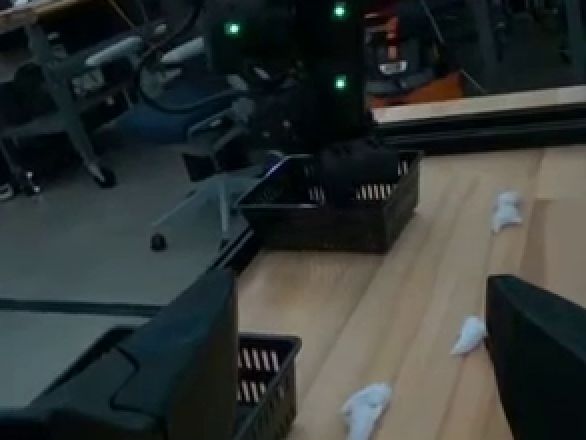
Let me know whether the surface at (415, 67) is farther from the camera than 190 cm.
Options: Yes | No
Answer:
Yes
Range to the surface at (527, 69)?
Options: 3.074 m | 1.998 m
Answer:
3.074 m
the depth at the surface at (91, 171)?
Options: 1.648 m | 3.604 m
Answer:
3.604 m
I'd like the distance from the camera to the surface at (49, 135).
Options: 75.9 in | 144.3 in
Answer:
144.3 in
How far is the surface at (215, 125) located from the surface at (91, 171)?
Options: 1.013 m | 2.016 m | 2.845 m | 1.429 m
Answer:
1.429 m
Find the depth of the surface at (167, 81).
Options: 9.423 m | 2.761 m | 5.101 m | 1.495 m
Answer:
2.761 m
